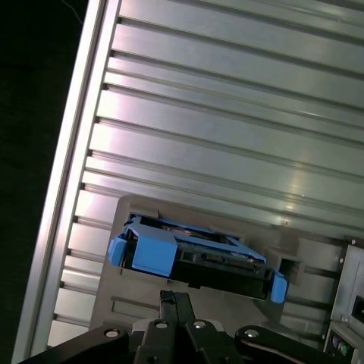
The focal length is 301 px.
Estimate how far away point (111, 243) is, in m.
0.198
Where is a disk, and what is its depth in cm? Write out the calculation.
Position in the image: (218, 262)
Endpoints: (117, 236), (286, 279)
Span in pixels = sqrt((286 - 117)^2 + (279 - 236)^2) = 174 px
True span ≈ 11.3 cm
Distance = focal length * true span / span in pixels = 301 * 11.3 / 174 = 19.5 cm
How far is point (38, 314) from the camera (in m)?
0.356
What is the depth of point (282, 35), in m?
0.349
